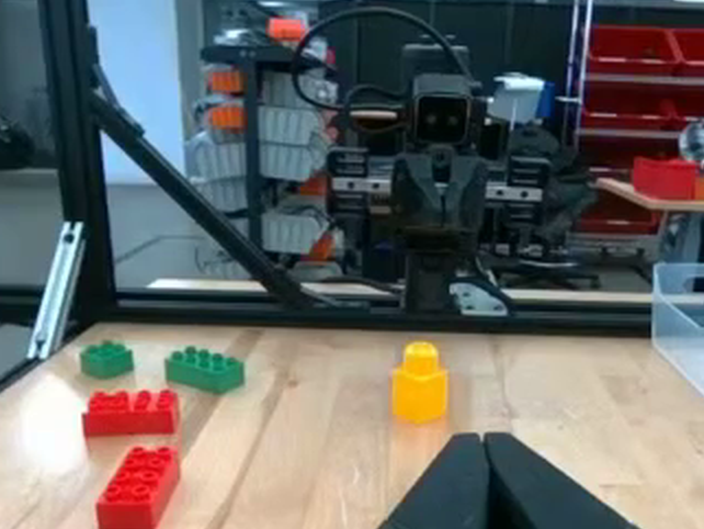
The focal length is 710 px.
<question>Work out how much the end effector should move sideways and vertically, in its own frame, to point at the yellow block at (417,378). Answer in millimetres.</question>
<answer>left: 2 millimetres / down: 162 millimetres</answer>
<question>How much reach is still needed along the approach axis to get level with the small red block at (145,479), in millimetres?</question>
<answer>268 millimetres</answer>
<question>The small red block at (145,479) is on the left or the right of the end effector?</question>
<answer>left</answer>
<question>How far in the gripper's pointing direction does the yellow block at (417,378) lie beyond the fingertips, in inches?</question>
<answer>16 inches</answer>
